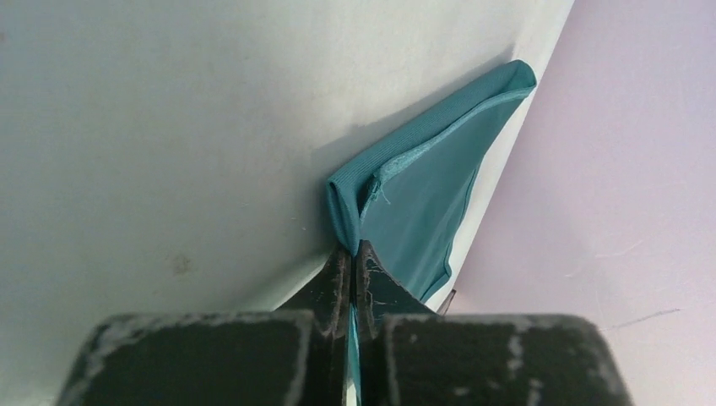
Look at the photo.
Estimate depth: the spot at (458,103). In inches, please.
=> About 7.7in.
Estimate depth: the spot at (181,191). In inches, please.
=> About 2.9in.
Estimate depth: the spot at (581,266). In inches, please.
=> About 23.2in.
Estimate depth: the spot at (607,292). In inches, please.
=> About 22.8in.
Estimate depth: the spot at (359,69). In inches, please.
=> About 4.4in.
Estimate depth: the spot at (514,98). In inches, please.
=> About 10.2in.
